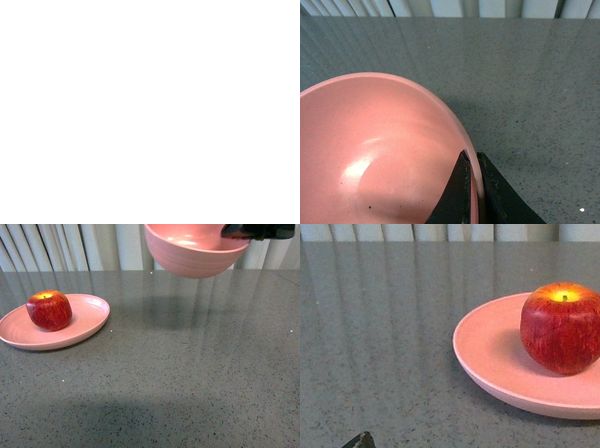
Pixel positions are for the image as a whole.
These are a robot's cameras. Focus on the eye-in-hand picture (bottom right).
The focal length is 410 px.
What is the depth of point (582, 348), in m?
0.308
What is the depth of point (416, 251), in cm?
65.5
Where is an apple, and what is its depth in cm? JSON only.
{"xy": [564, 328], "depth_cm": 29.8}
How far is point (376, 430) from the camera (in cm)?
28.3
